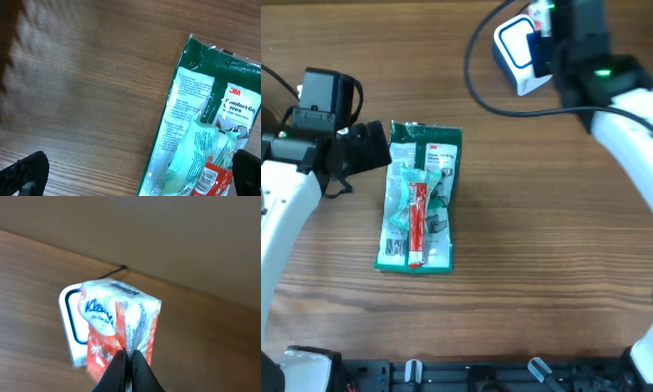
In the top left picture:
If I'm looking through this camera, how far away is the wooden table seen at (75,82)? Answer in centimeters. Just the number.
24.8
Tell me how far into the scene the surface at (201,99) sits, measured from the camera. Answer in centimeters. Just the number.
23.5
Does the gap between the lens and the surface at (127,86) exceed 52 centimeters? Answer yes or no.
No.
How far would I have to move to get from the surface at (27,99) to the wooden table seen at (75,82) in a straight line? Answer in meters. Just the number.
0.069
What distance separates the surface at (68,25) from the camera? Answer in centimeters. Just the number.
24.6
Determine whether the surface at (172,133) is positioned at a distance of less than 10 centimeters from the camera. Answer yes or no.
No.
